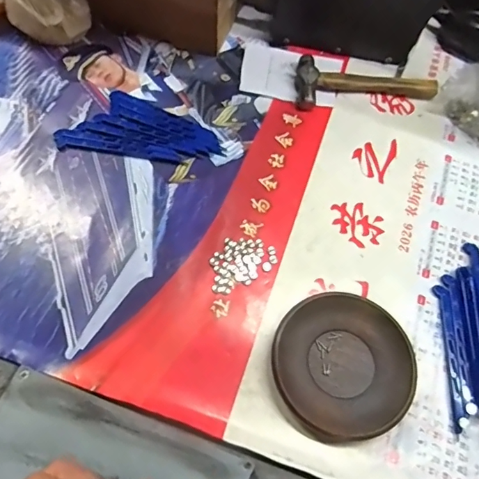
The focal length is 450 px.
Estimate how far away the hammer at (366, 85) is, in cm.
49.5
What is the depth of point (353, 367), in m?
0.368
